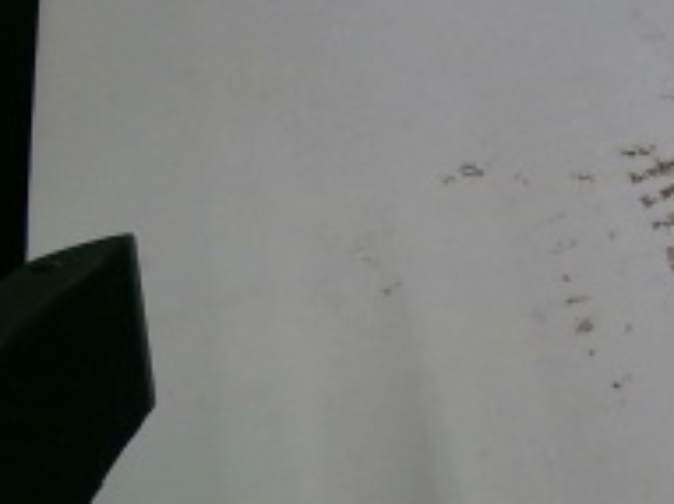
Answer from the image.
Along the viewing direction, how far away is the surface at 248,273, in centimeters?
Approximately 27.7 centimeters.

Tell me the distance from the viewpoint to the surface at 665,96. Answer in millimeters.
Approximately 304 millimeters.

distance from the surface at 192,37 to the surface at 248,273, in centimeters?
Approximately 12.0 centimeters.

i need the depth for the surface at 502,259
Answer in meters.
Approximately 0.272 meters.

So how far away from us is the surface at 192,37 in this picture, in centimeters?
Approximately 33.7 centimeters.

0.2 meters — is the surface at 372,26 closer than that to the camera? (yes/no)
No.

